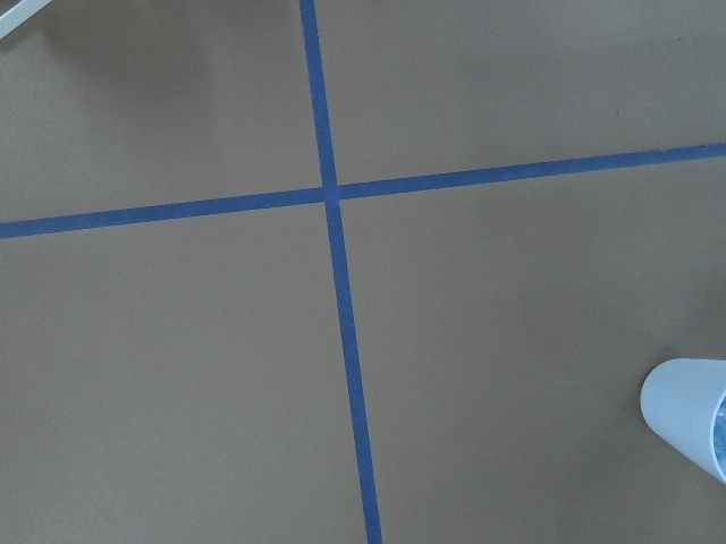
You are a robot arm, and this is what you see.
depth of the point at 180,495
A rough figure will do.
35 centimetres.
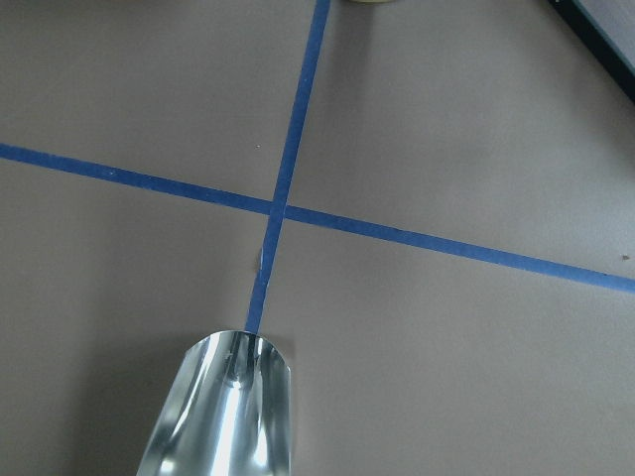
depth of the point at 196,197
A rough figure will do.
32 centimetres.
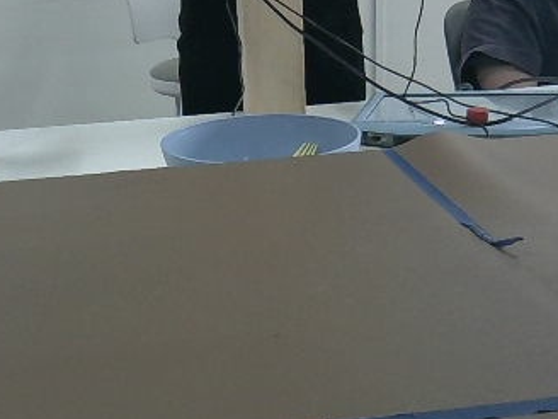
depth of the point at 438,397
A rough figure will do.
33 centimetres.
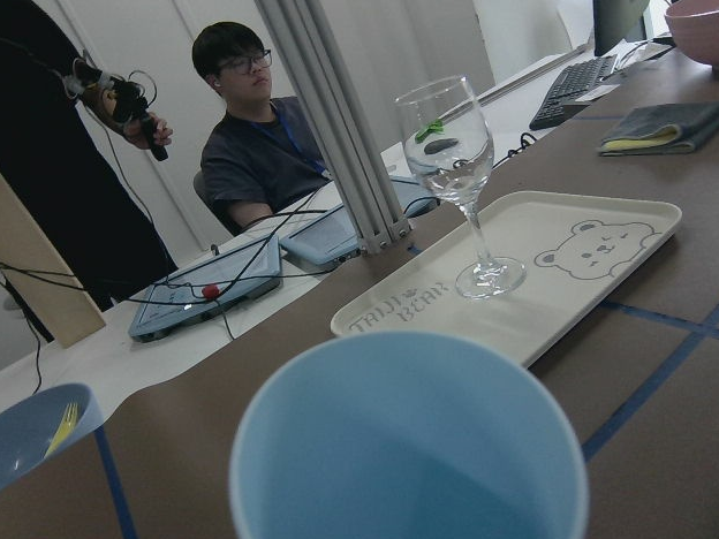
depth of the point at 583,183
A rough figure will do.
64 centimetres.
